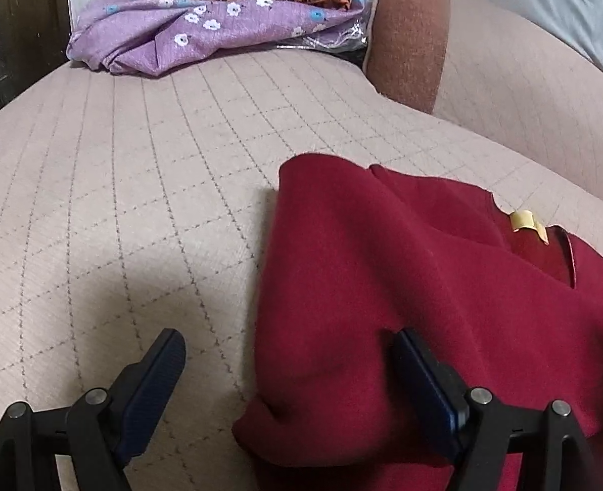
* **greater camera distance (the point at (209, 286), the pink quilted bed cover at (112, 201)):** The pink quilted bed cover at (112, 201).
* **lens-to-purple floral cloth at (183, 29) distance:** 282 millimetres.
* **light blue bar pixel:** Not visible.
* **3D distance between the point at (411, 372) and the point at (240, 221):** 124 millimetres.
